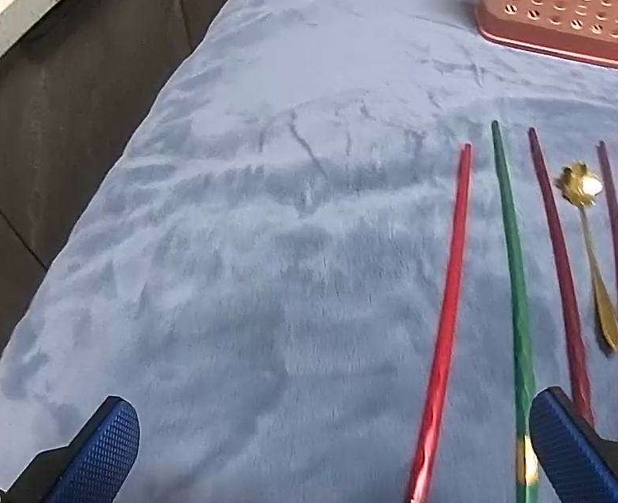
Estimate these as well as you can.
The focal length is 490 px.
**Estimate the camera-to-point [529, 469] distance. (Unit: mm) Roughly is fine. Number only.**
175

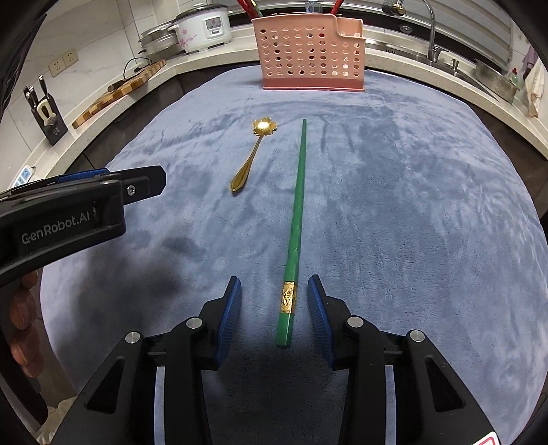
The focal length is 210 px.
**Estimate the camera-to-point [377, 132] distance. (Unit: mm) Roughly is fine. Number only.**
208

